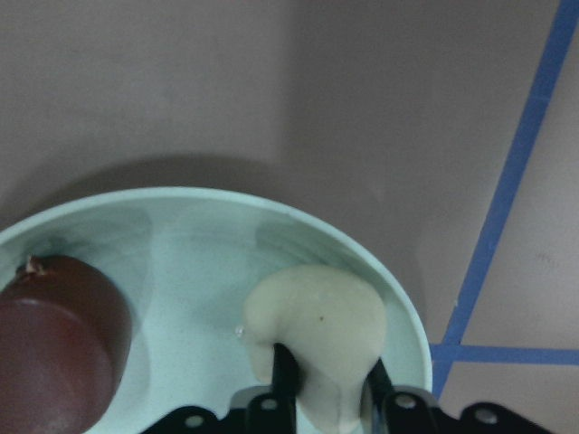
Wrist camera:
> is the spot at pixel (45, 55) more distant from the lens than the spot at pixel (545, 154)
no
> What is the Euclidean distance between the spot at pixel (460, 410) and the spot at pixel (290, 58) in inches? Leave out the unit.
4.6
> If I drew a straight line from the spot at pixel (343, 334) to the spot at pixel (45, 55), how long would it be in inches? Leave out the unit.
5.2
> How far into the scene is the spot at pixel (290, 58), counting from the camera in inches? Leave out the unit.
5.6
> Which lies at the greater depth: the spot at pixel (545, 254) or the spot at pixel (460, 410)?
spot at pixel (545, 254)
